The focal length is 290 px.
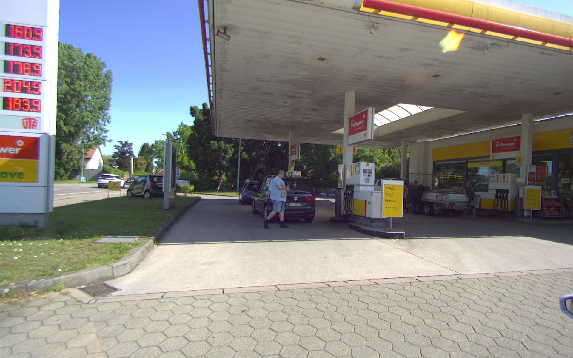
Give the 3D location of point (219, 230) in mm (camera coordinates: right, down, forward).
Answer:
(-1913, 1304, 8154)

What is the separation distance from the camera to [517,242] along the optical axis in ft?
25.2

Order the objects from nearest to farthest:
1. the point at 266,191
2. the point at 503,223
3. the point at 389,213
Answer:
the point at 389,213 → the point at 266,191 → the point at 503,223

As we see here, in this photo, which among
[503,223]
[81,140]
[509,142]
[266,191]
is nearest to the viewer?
[266,191]

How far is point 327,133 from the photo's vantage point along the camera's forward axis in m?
21.1

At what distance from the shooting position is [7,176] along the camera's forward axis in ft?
22.3

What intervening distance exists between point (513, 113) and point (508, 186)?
3.30m

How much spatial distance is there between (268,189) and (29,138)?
5985 mm

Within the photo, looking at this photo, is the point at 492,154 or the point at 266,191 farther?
the point at 492,154

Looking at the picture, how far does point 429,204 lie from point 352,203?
21.0 feet

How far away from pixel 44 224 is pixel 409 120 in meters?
17.0

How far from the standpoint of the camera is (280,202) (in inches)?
366

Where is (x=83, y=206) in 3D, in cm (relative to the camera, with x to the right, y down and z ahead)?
(-806, 97, 1154)

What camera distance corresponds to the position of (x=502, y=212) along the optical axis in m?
13.9

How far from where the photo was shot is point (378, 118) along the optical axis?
2010 cm

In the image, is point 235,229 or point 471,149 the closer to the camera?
point 235,229

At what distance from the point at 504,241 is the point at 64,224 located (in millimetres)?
11401

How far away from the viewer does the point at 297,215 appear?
394 inches

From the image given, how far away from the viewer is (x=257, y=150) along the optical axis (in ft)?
126

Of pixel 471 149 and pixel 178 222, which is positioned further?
pixel 471 149

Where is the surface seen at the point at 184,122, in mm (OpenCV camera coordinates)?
(-20372, -10978, 57583)

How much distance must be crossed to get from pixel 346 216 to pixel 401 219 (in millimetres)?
2734

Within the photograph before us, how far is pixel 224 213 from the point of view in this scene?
1168cm
